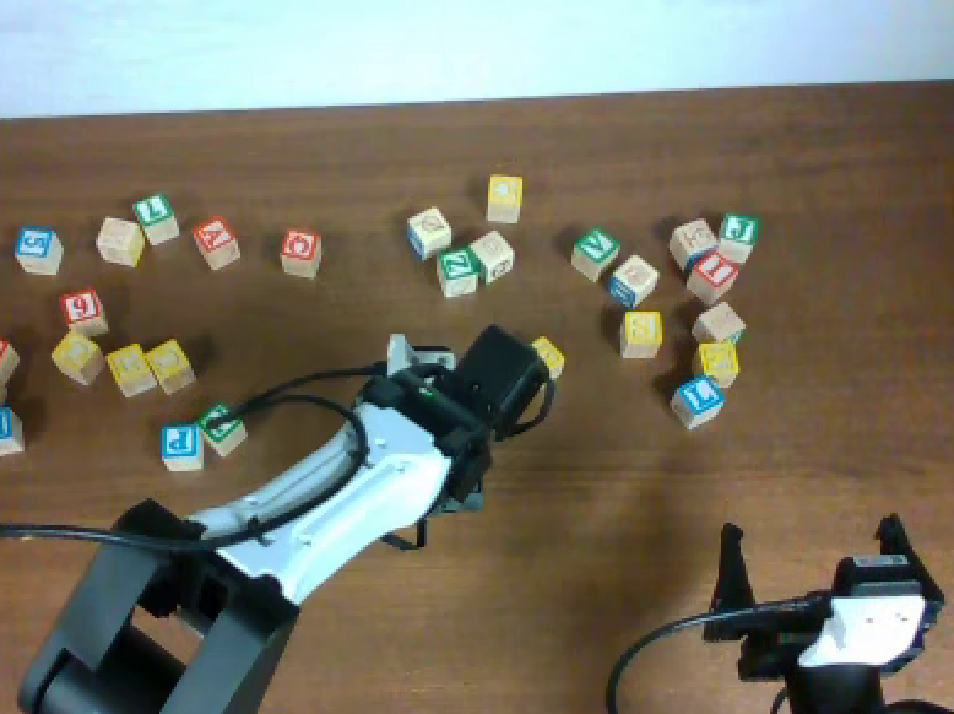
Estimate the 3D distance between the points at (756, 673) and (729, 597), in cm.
6.4
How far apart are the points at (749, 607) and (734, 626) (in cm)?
1.7
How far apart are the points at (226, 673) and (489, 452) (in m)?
0.253
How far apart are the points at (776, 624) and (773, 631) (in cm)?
0.5
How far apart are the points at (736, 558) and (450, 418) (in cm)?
23.2
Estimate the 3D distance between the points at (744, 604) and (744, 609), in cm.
0.3
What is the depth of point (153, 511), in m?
0.506
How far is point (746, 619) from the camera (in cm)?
70.9
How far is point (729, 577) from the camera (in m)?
0.732
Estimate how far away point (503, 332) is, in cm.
73.2
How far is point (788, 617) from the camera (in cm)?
70.9
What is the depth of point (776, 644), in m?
0.702
